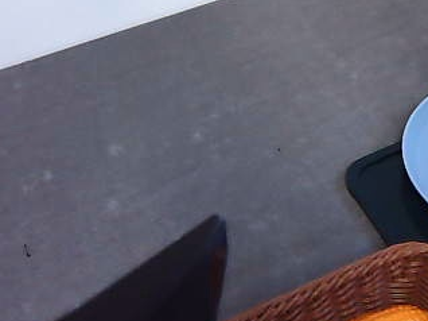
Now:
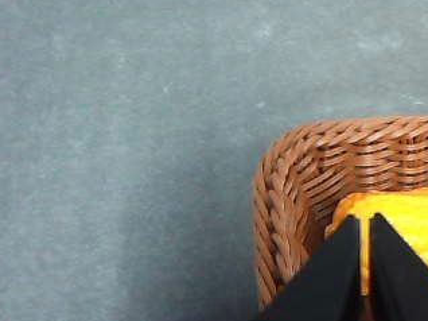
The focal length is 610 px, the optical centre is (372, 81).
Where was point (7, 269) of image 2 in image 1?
out of view
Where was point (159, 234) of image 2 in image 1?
out of view
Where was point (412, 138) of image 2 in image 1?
[287, 311]
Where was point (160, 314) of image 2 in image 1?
out of view
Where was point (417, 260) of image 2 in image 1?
on the gripper
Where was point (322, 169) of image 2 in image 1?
out of view
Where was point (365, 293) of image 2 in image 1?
on the gripper
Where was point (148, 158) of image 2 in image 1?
out of view
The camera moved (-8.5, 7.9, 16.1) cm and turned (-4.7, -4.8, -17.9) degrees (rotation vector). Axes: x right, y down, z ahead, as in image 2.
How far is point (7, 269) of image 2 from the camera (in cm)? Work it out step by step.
Same point in image 1: out of view, so can't triangulate
Depth by eye ~ 28.4 cm
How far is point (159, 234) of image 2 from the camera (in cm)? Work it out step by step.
Same point in image 1: out of view, so can't triangulate
Depth by eye ~ 30.5 cm
